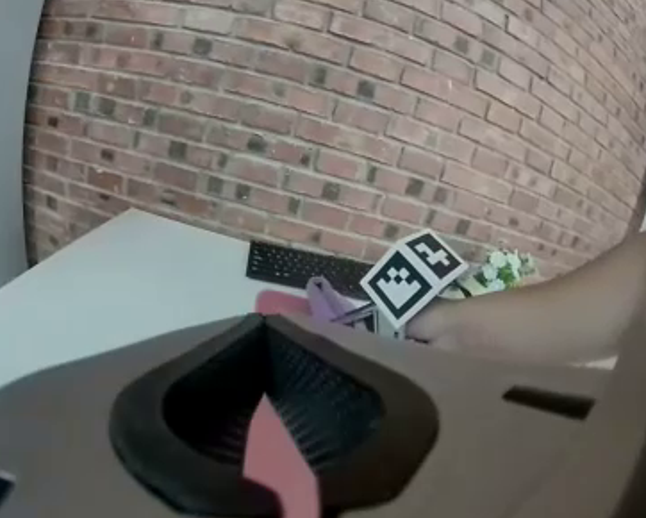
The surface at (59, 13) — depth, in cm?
25.9 cm
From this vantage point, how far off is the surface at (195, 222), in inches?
23.0 in
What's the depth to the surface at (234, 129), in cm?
49.6 cm
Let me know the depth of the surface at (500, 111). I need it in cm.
57.0 cm
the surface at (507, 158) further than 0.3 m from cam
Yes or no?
yes
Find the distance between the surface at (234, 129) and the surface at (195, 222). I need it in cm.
24.1 cm
